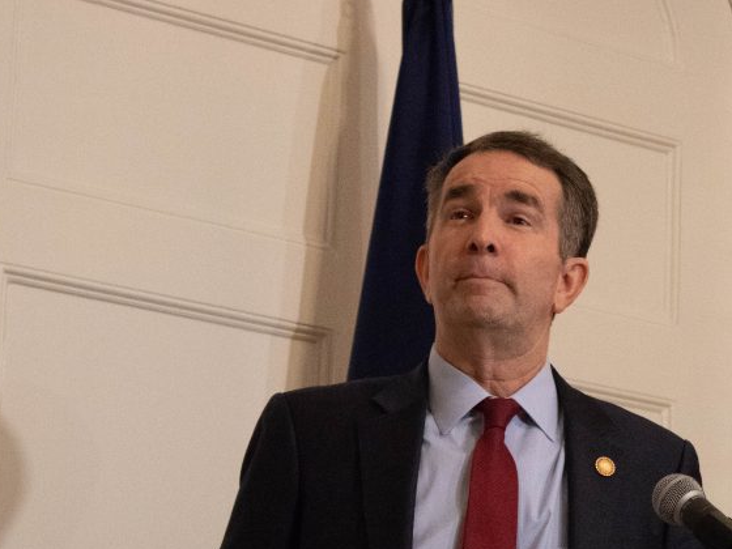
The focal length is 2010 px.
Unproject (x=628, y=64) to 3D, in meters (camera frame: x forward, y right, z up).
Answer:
(5.11, 0.67, 0.54)

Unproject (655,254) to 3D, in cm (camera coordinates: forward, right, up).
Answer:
(508, 74, 5)

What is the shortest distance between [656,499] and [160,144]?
2165 millimetres

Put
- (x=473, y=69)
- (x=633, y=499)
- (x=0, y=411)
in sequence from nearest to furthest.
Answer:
(x=633, y=499) < (x=0, y=411) < (x=473, y=69)

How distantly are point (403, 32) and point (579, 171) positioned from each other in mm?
1325

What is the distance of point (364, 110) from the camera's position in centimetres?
457

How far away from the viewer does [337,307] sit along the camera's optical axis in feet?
14.6

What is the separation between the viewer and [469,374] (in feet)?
9.85

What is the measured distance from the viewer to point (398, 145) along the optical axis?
427 cm

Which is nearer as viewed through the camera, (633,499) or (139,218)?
(633,499)

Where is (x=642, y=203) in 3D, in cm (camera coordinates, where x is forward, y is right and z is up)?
(509, 70, 18)

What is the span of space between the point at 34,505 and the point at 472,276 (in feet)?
4.42

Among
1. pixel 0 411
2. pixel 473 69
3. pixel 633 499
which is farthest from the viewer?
pixel 473 69

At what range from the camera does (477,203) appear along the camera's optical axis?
3087mm

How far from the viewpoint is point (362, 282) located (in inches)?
168

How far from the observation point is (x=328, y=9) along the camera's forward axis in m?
4.59

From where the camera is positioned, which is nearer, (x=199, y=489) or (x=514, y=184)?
(x=514, y=184)

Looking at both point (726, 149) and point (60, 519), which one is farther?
point (726, 149)

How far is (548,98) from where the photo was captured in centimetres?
493

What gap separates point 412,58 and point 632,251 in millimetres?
968

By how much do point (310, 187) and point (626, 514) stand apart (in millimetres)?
1774

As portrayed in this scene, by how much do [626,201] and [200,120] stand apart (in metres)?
1.24

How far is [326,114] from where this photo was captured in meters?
4.55
